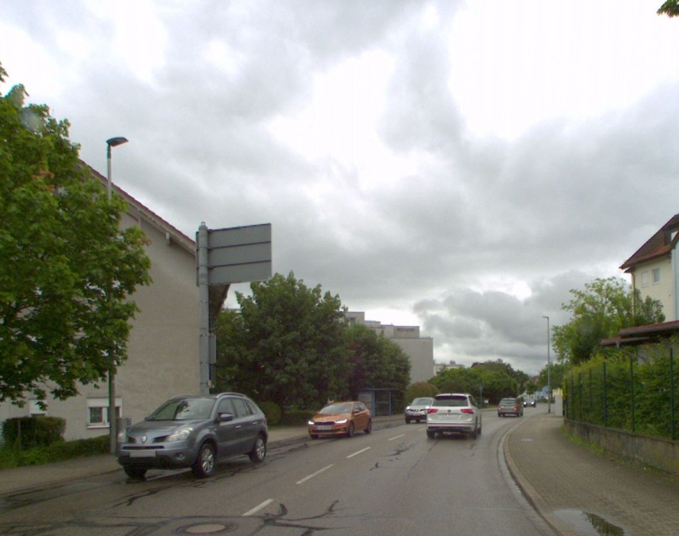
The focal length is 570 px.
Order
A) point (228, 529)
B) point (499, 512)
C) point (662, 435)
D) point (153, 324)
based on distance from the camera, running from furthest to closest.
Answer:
point (153, 324) > point (662, 435) > point (499, 512) > point (228, 529)

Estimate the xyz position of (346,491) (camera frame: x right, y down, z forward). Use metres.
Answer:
(0.11, 3.52, 8.73)

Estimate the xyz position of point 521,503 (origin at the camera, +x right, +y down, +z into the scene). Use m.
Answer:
(2.60, 3.30, 7.63)

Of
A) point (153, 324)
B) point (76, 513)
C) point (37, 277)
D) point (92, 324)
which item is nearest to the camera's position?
point (76, 513)

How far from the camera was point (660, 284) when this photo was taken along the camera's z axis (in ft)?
164

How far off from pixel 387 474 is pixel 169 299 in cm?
1871

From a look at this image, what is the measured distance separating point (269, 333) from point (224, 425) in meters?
21.0

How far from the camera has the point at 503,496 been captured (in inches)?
326

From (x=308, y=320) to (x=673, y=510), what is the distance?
27434 mm

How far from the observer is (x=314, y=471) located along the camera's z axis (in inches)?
439

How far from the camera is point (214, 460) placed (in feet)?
37.4

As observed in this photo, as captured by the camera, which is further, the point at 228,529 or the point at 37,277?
the point at 37,277

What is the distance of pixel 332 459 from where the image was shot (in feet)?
44.3

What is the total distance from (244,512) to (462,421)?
13.4 metres

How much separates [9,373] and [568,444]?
590 inches

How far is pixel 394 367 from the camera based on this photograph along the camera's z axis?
4822cm

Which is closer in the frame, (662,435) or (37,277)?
(662,435)

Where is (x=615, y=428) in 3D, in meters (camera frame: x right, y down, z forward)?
(6.31, 3.57, 12.38)

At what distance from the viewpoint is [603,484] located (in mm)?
8891

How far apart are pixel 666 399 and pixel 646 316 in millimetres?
35453

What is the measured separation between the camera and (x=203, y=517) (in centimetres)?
677

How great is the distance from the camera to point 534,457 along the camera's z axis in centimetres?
1309
